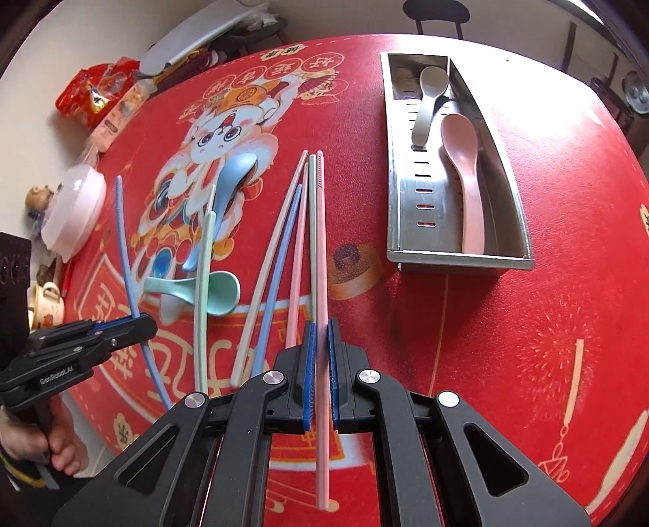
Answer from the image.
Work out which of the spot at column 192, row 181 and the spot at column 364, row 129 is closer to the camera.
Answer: The spot at column 364, row 129.
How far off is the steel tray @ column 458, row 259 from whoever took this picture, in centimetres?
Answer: 12.7 cm.
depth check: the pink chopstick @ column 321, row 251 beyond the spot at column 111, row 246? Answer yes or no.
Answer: No.
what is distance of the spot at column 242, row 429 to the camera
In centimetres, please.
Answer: 5.6 cm.
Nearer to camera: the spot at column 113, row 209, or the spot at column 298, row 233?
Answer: The spot at column 298, row 233.
